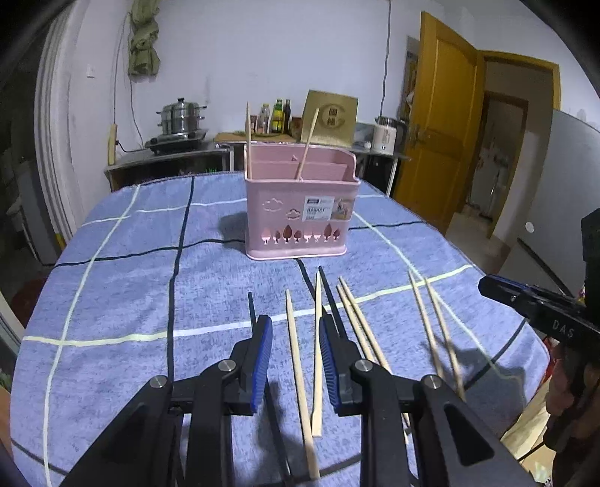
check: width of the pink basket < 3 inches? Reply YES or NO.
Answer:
NO
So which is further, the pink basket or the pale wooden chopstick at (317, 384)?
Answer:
the pink basket
